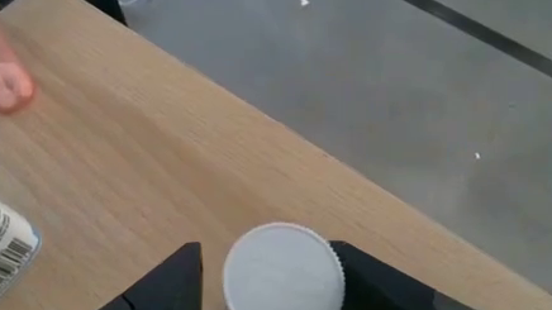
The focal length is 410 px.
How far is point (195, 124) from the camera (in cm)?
17.7
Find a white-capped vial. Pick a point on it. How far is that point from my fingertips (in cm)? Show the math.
Where the fingertips would meet: pixel (271, 257), depth ≈ 10.9 cm
White-capped vial: pixel (284, 281), depth ≈ 8.6 cm
Ahead = object depth − fingertip depth = 8.6 − 10.9 = -2.3 cm
Right of the fingertips ≈ 0.0 cm
Down from the fingertips ≈ 0.1 cm
Straight-line distance = √(ahead² + right² + down²) = √((-2.3)² + 0.0² + 0.1²) = 2.3 cm
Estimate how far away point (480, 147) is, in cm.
128.4
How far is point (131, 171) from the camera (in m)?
0.168
